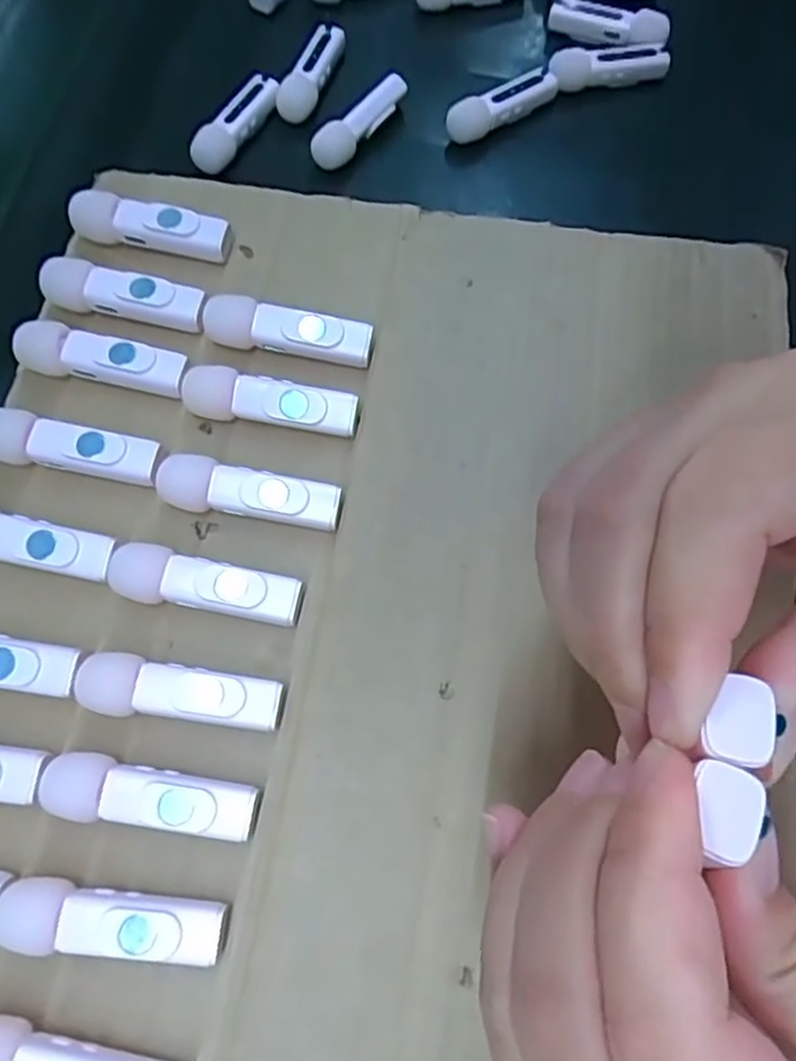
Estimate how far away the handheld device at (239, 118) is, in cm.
36.7
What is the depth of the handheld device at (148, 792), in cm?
21.8
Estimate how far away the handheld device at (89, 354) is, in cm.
27.1
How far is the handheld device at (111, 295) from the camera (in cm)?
28.0
